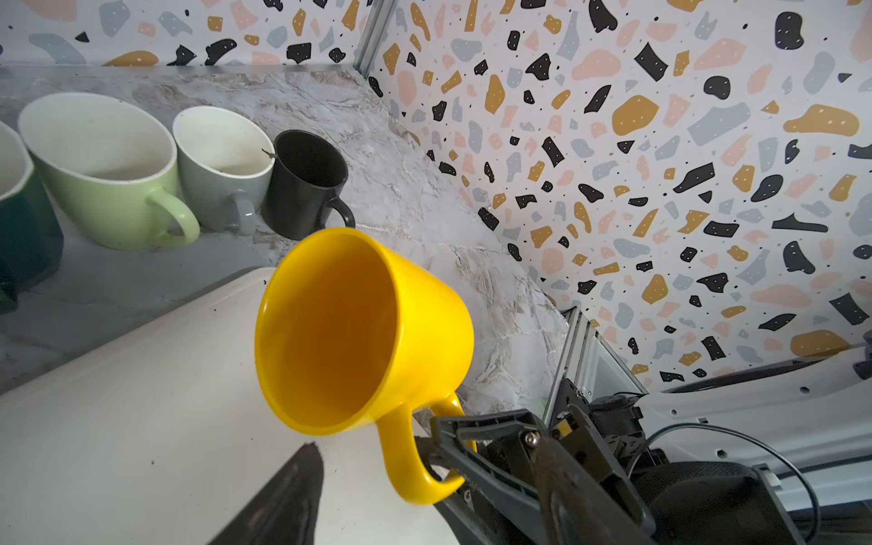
Query: how far do the fingers have to go forward to get to the black mug at pixel x=298, y=154
Result: Roughly 34 centimetres
Query: Give me the side offset to the black mug at pixel x=298, y=154, measured from the fingertips.
Result: Left by 15 centimetres
Query: In the wrist image, what vertical offset does the black mug at pixel x=298, y=154 have from the end effector's pointing axis?
Result: Up by 6 centimetres
